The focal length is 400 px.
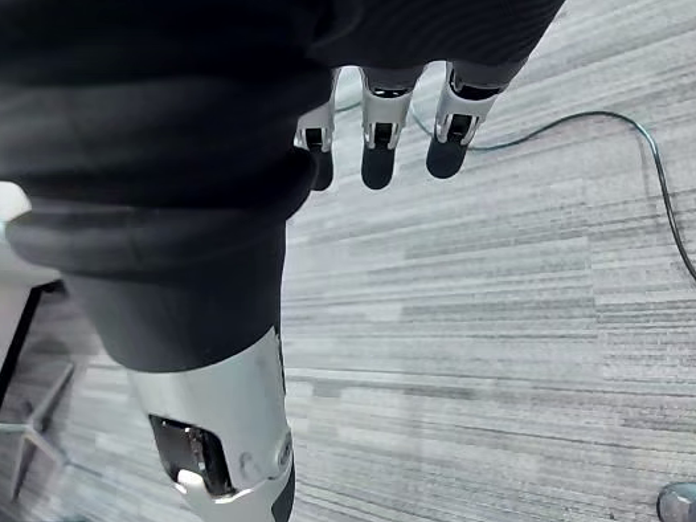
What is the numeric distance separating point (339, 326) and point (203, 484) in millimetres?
729

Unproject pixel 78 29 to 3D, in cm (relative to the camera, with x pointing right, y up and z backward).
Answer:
(-3.0, 2.6, -4.2)

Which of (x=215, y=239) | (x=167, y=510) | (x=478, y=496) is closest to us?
(x=215, y=239)

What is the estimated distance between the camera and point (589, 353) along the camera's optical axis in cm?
56.8

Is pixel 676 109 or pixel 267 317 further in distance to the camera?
pixel 676 109

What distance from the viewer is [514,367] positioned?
0.607m

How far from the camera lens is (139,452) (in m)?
1.007

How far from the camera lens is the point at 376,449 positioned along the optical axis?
66.7cm

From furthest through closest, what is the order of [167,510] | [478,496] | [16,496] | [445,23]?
[16,496] → [167,510] → [478,496] → [445,23]

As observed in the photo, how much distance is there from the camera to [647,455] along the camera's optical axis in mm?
496

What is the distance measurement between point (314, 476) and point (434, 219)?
1.706 ft

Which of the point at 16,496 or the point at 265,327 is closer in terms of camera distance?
the point at 265,327

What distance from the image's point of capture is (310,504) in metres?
0.691

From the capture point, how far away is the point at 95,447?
1.132 m

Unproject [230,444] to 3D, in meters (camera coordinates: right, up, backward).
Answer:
(-0.023, -0.036, -0.077)

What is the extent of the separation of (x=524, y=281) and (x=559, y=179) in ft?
0.591

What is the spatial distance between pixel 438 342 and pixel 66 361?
4.823 ft

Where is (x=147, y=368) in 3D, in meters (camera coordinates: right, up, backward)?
(-0.035, -0.019, -0.067)

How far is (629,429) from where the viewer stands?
0.515 meters

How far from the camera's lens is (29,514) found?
1.187 m

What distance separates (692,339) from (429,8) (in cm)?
61.9

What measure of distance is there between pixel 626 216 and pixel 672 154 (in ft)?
0.357

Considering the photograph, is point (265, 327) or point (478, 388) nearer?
point (265, 327)
